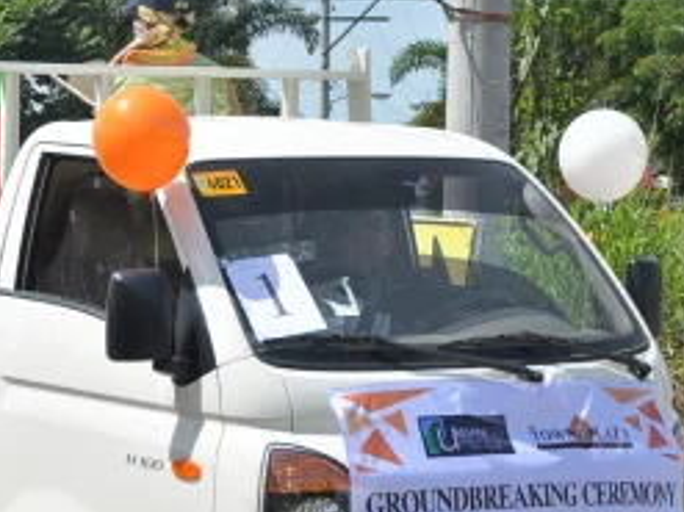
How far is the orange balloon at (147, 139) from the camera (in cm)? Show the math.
Edges: (142, 84), (142, 194)
Real size ≈ 32.2 cm
Size in the image = 194 - 84 = 110 px
Focal length ≈ 2310 px
Depth = focal length · real size / size in the image = 2310 · 32.2 / 110 = 676.2 cm
